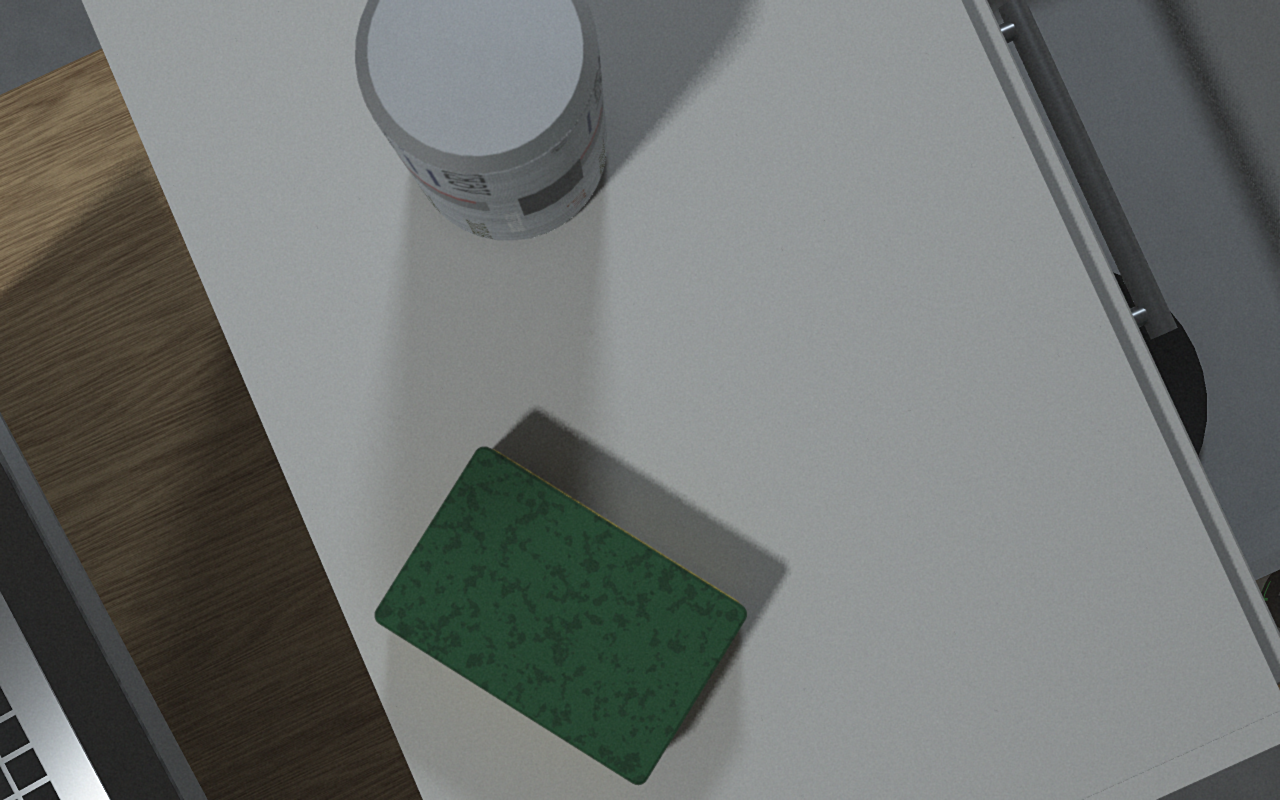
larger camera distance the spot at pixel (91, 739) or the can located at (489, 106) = The spot at pixel (91, 739).
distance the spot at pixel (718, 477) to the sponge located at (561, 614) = 8 centimeters.
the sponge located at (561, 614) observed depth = 53 centimeters.
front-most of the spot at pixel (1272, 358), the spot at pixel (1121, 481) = The spot at pixel (1121, 481).
